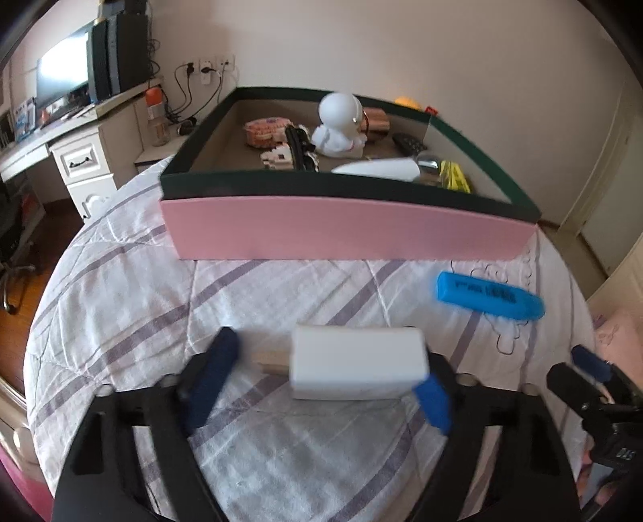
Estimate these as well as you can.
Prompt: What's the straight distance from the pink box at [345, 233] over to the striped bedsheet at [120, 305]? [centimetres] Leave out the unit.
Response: 13.6

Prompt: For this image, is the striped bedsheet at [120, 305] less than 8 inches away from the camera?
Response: Yes

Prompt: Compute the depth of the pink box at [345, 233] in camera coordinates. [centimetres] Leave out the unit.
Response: 13.6

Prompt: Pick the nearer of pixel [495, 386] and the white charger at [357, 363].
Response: white charger at [357, 363]

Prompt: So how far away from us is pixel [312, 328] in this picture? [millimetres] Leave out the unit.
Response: 86

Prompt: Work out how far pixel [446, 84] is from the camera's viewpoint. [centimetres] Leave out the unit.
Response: 90.4

